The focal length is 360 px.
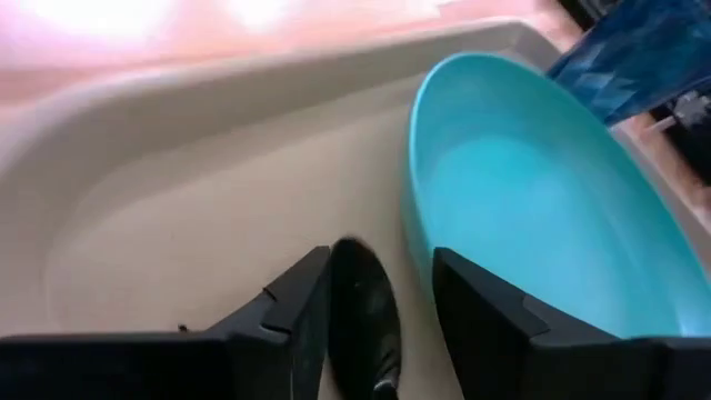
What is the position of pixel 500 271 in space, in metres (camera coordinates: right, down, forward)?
(0.078, 0.038, 0.197)

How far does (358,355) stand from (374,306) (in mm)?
19

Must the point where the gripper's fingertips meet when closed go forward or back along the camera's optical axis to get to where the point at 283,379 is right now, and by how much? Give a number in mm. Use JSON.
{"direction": "back", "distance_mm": 51}

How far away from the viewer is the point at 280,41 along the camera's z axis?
0.662 ft

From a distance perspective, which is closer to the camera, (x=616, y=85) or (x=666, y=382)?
(x=666, y=382)

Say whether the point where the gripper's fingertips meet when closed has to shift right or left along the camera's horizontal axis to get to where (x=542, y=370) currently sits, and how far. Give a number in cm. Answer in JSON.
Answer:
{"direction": "right", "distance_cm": 1.8}

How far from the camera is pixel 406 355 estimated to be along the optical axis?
0.153 meters

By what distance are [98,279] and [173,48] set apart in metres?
0.112

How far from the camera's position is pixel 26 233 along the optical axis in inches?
4.27

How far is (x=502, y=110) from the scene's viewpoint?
0.249 meters

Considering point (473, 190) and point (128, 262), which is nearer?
point (128, 262)

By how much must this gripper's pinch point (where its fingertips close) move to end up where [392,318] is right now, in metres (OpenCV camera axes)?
(0.004, 0.026, 0.031)

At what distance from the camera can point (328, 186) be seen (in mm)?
170

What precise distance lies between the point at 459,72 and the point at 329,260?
6.32 inches

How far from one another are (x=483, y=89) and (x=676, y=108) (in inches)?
17.20

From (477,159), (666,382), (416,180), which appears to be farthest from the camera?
(477,159)

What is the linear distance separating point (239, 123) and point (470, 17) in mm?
267

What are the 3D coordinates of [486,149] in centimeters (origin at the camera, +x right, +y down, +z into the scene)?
(8.5, -3.6, 23.9)

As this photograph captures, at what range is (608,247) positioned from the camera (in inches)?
10.26

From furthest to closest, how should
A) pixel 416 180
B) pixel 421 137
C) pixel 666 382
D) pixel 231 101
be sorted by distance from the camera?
pixel 421 137, pixel 231 101, pixel 416 180, pixel 666 382

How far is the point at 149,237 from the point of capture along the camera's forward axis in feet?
0.402

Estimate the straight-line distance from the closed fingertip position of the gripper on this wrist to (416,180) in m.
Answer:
0.042

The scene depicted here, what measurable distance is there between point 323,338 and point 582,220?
0.244m

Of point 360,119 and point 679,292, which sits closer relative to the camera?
point 360,119

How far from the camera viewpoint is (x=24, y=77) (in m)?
0.132

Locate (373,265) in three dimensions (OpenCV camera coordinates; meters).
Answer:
(0.007, 0.026, 0.149)

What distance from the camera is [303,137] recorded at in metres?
0.176
